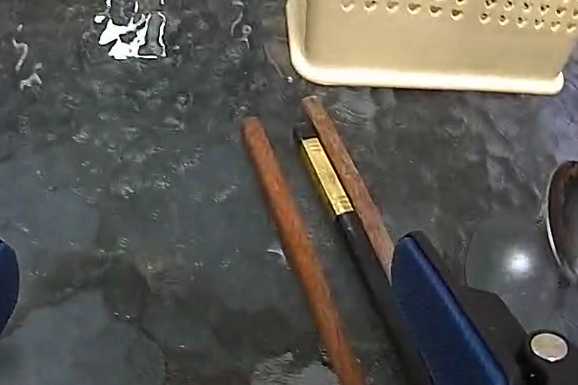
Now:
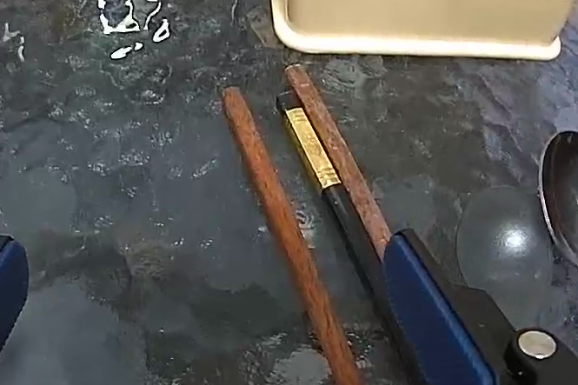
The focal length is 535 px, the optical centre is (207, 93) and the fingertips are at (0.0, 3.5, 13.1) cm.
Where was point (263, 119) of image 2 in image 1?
[280, 148]
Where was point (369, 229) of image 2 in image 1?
[379, 254]
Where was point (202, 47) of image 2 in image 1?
[221, 76]
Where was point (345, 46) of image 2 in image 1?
[358, 79]
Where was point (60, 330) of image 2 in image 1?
[81, 344]
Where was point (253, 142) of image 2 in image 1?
[271, 169]
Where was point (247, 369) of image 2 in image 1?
[261, 384]
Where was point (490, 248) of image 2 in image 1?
[495, 270]
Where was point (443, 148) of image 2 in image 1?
[449, 178]
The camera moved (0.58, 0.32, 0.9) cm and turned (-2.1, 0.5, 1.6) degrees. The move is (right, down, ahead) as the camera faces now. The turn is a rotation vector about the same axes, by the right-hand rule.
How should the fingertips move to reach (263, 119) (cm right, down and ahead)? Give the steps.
Same point in image 1: (280, 148)
Lens distortion: too large to triangulate
Depth by eye ≈ 18.8 cm
Right of the camera = (x − centre x) × depth / focal length = (263 − 207) × 18.8 / 535 = 2.0 cm
Down from the camera = (y − centre y) × depth / focal length = (119 − 93) × 18.8 / 535 = 0.9 cm
Offset = (right, down, depth) − fingertips = (2.0, 0.9, 18.8) − (0.0, 3.5, 13.1) = (2.0, -2.6, 5.7) cm
Would the fingertips close on that exact spot? no
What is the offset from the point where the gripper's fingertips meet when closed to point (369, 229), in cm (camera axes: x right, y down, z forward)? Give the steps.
Same point in image 1: (379, 254)
Lens distortion: too large to triangulate
Depth by eye ≈ 14.9 cm
Right of the camera ≈ 4.8 cm
Down from the camera ≈ 4.0 cm
Offset = (right, down, depth) − fingertips = (4.8, 4.0, 14.9) − (0.0, 3.5, 13.1) = (4.8, 0.5, 1.8) cm
Would the fingertips close on that exact spot? no
